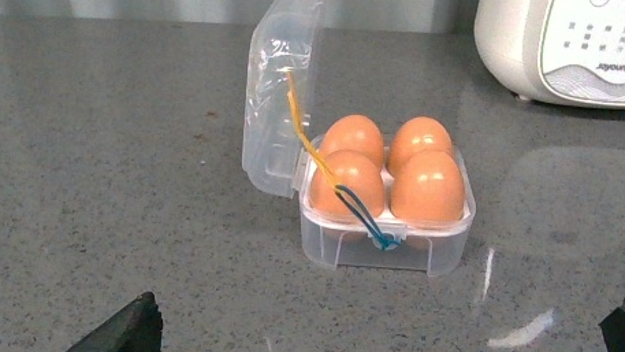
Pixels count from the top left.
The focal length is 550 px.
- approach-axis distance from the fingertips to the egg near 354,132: 226 millimetres
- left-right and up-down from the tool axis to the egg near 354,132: right by 4 millimetres, down by 60 millimetres
